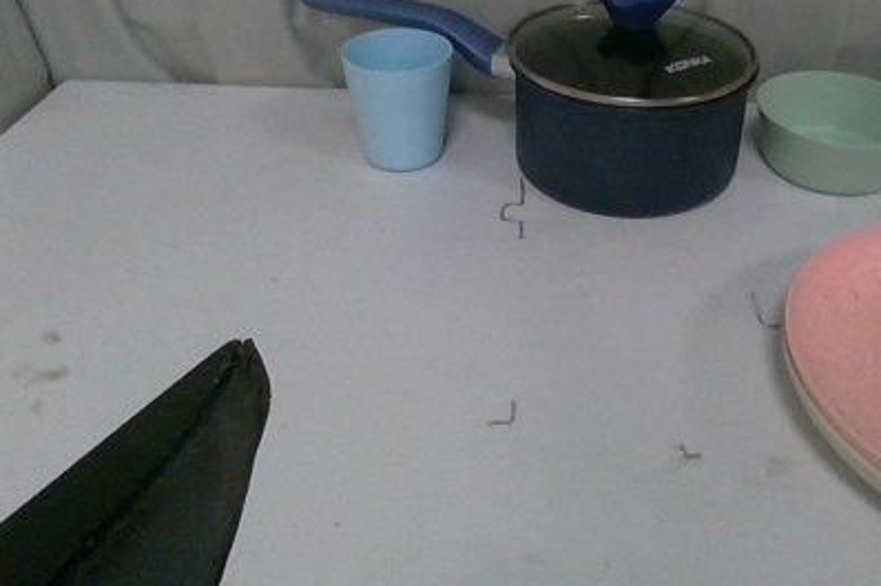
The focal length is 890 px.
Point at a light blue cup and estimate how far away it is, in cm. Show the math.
Pixel: (397, 67)
Edges: (397, 29), (397, 171)
Apparent size = 171 − 29 = 142 px
Real size ≈ 10.3 cm
Depth = focal length × real size / apparent size = 890 × 10.3 / 142 = 64.6 cm
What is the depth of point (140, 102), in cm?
70.7
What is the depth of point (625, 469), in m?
0.405
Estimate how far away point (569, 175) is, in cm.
58.0
